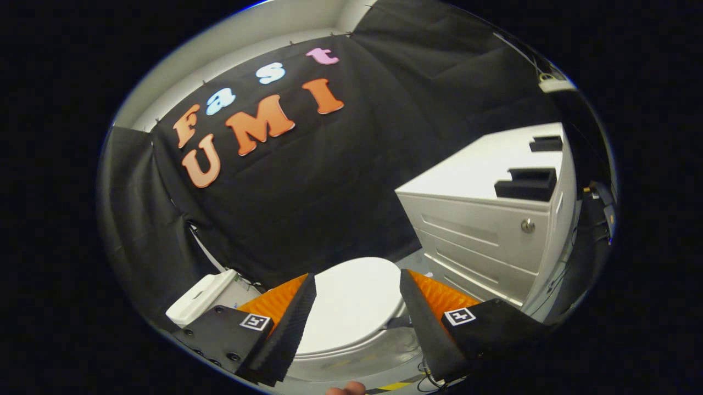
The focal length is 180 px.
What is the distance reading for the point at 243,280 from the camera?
537 millimetres

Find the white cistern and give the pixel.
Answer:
(201, 296)

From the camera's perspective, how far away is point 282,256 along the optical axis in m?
1.10

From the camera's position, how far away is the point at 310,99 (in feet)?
2.92

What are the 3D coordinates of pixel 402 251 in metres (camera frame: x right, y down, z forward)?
(0.329, 0.385, 1.224)

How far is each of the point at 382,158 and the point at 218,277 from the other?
109.4 cm

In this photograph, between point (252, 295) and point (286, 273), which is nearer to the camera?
point (252, 295)

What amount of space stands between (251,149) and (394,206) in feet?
3.19

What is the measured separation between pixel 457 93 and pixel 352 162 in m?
0.94

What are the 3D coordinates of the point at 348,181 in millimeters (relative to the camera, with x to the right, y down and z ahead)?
(-50, -154, 1043)

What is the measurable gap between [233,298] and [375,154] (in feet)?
3.56

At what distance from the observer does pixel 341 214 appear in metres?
1.08

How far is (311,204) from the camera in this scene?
102.5 cm

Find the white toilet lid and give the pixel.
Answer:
(351,302)

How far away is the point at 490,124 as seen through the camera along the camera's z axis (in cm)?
89.3

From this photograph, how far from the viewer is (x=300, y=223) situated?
1.04 metres

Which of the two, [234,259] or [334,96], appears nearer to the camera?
[334,96]

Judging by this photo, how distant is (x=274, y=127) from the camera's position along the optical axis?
87.4 cm

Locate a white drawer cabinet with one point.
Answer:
[483,236]

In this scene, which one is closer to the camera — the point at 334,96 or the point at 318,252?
the point at 334,96
